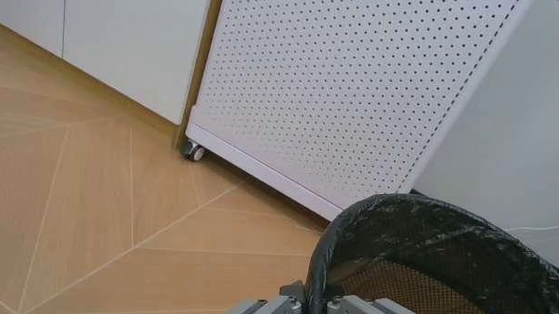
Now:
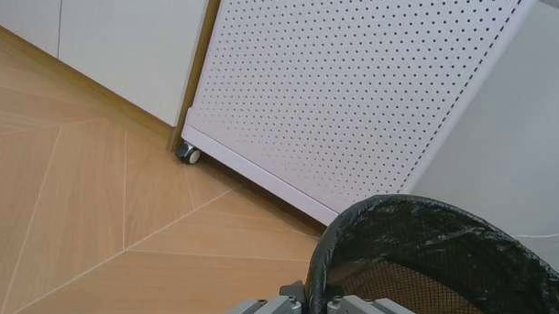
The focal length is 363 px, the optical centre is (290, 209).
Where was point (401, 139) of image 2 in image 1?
[403, 135]
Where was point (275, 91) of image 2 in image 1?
[277, 88]
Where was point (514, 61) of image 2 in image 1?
[516, 55]
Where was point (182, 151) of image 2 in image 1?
[187, 149]
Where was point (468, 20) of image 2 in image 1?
[468, 17]
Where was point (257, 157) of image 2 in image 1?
[261, 154]
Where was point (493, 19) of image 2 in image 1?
[492, 16]
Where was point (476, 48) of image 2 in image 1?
[475, 44]
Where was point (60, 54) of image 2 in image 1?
[65, 54]
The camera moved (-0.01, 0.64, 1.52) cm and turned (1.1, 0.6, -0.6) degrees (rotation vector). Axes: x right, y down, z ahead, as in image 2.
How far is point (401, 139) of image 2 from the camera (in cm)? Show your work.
Match in image 1: (403, 135)
Lens distortion: small
Without the rotation = (403, 135) rotated by (-1.1, -0.6, 0.6) degrees = (399, 144)
Shift in y = 144 − 139 = 5 px, too small to triangulate
Depth ≈ 70.8 cm
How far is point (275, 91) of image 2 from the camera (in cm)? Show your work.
Match in image 1: (277, 88)
Lens distortion: small
Without the rotation = (277, 88) rotated by (-1.1, -0.6, 0.6) degrees = (275, 95)
Shift in y = 95 − 91 = 4 px, too small to triangulate
Depth ≈ 77.5 cm
